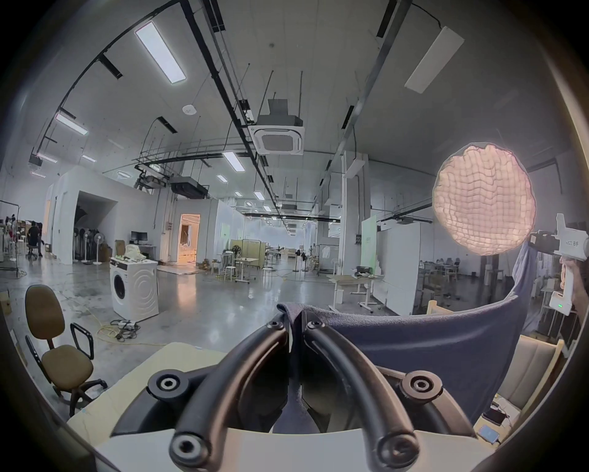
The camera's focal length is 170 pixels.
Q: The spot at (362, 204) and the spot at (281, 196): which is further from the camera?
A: The spot at (281, 196), it's more distant.
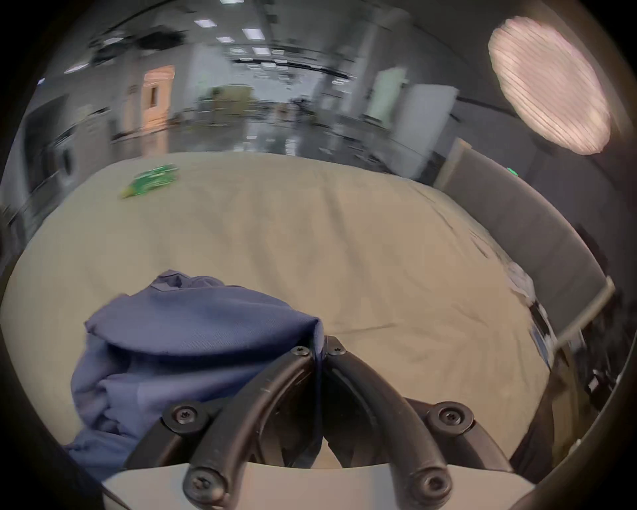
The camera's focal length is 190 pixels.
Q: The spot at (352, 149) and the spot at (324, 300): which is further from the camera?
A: The spot at (352, 149), it's more distant.
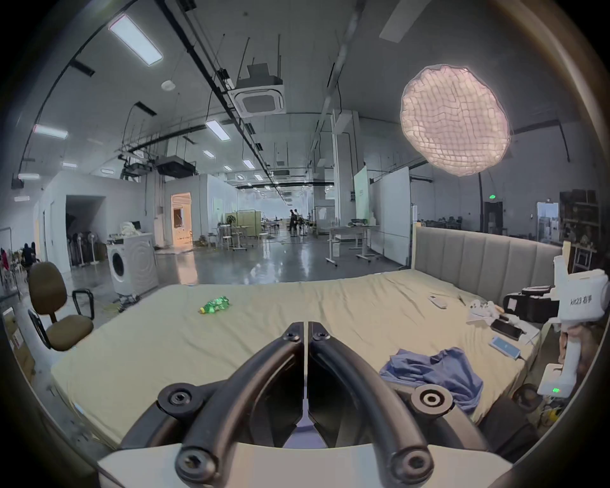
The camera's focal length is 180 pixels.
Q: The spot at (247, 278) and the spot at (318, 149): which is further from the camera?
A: The spot at (318, 149), it's more distant.
